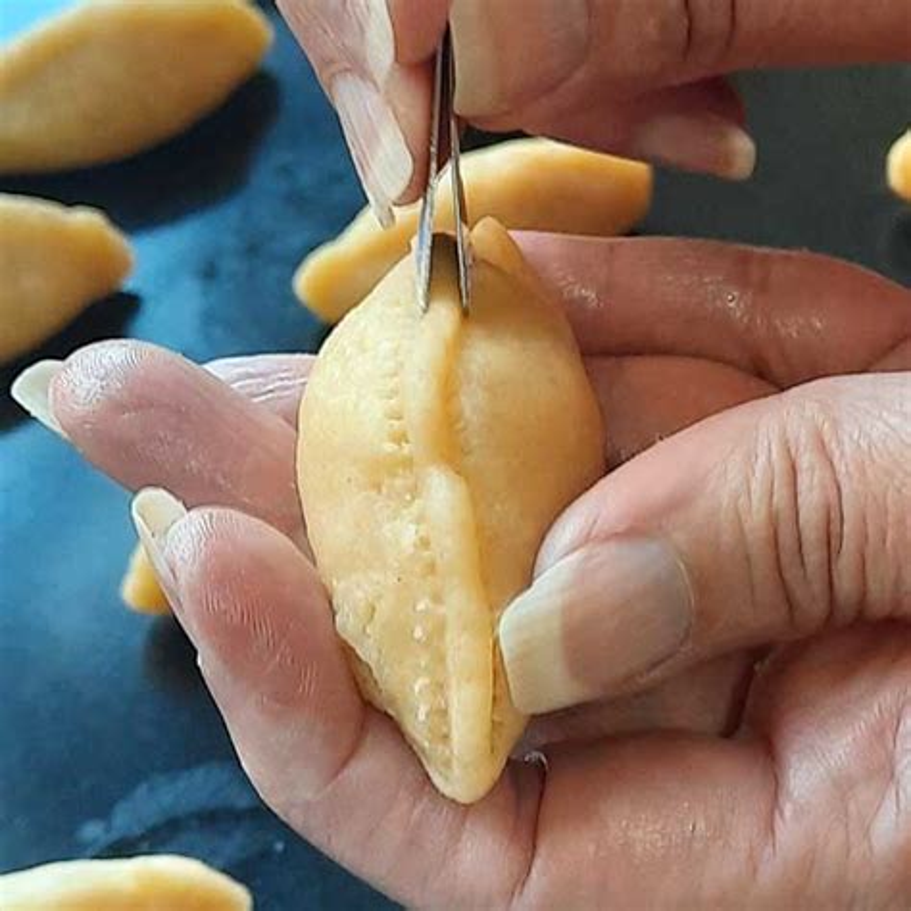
Judging from the image, the uneven dough pastry seen at <443, 491> is about 6 cm long.
In reality, the uneven dough pastry seen at <443, 491> is 3 cm wide.
From the viewpoint of this photo, the metal tweezer is 33 cm away.
The uneven dough pastry seen at <443, 491> is at a depth of 31 cm.
